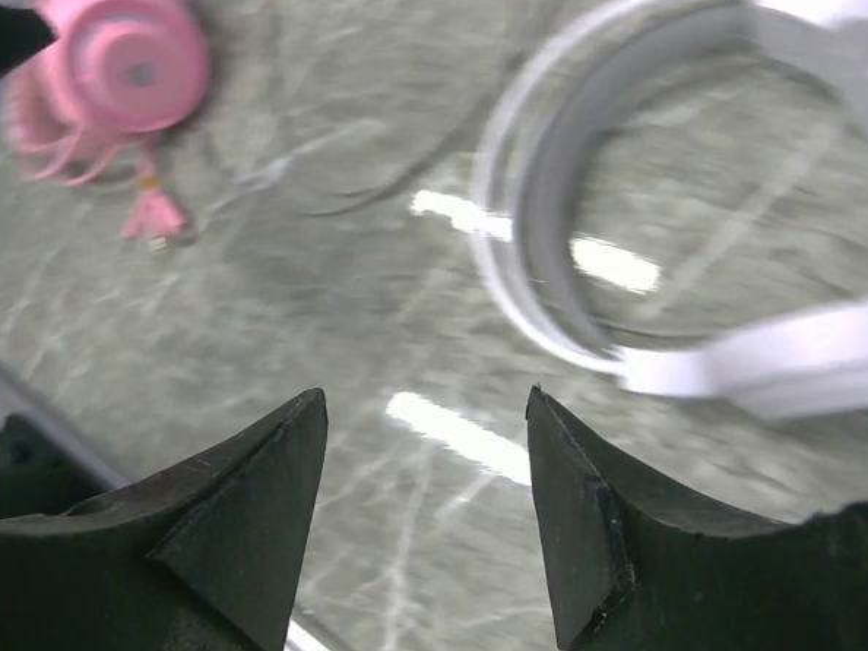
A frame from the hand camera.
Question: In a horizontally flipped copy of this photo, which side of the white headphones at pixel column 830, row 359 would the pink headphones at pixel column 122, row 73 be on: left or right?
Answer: right

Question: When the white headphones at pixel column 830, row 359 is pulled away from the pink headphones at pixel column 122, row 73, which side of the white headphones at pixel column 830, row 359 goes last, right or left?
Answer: left

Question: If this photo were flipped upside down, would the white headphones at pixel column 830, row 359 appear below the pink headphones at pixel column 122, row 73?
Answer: no

